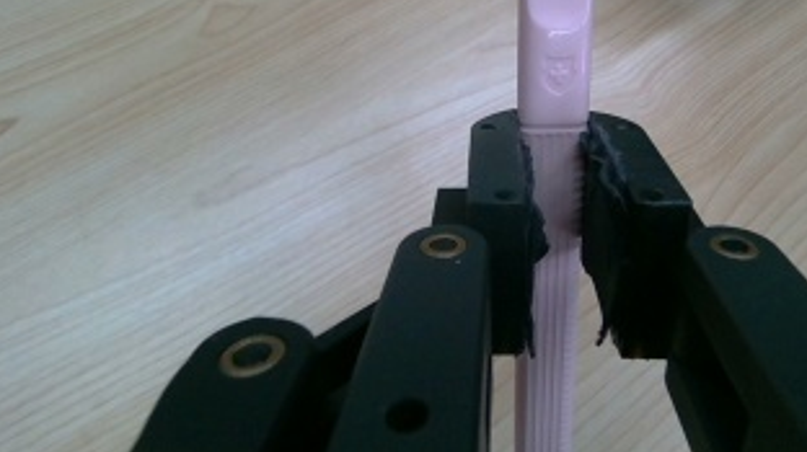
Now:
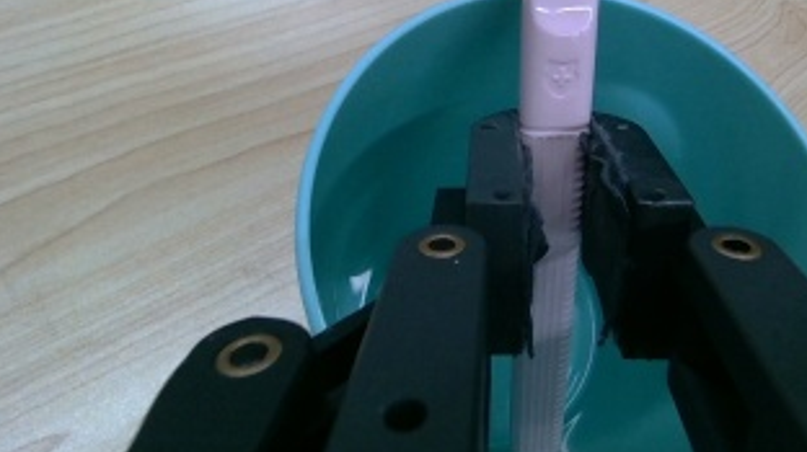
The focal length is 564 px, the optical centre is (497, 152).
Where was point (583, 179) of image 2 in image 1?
on the gripper
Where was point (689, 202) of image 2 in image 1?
on the gripper
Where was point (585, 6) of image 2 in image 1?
moved
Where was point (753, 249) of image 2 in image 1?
on the gripper
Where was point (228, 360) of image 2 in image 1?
on the gripper
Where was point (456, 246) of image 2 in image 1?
on the gripper
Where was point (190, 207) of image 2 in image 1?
out of view
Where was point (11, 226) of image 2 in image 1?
out of view
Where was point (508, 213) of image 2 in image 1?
on the gripper
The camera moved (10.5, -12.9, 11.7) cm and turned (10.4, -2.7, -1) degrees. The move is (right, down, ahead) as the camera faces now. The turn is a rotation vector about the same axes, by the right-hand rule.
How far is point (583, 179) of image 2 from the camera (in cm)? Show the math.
Same point in image 1: it moves with the camera, so can't triangulate
Estimated depth ≈ 9.7 cm
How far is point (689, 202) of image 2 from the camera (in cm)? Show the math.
Same point in image 1: it moves with the camera, so can't triangulate
Estimated depth ≈ 7.8 cm
